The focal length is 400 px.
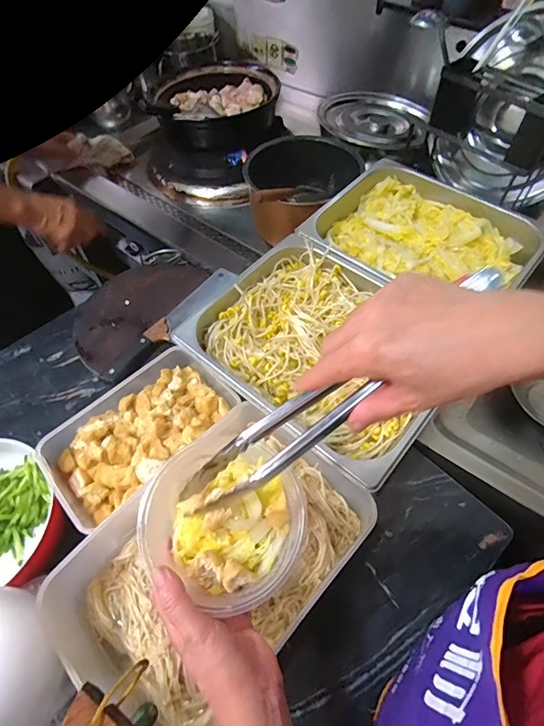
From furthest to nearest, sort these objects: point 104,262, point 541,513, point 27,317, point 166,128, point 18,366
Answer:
point 104,262 → point 166,128 → point 27,317 → point 18,366 → point 541,513

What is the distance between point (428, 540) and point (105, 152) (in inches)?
46.12

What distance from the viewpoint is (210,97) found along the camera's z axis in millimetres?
1124

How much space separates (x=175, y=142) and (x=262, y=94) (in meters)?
0.264

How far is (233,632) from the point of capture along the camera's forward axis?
0.302 m

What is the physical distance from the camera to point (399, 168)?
2.432 feet

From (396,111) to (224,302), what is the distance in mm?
778

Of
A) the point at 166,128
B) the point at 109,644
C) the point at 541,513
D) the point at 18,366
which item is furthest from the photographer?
the point at 166,128

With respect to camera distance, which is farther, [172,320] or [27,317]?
[27,317]

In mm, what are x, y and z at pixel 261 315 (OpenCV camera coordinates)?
(-16, -69, 591)

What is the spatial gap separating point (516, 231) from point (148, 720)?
2.542ft

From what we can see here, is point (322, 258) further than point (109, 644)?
Yes

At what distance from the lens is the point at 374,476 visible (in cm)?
42.8

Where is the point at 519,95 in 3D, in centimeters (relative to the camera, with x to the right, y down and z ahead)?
(39.8, -43.0, 64.6)

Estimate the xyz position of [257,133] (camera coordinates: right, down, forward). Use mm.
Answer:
(-38, -596, 1044)

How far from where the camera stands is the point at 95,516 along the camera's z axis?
49.8cm

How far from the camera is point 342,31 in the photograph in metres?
1.177

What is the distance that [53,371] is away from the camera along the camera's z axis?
669mm

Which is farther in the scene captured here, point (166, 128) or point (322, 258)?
point (166, 128)

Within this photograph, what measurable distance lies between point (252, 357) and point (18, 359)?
1.455ft

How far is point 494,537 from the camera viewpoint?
49.4 centimetres

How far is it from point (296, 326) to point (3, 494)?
45.5 cm

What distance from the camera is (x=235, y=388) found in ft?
1.636
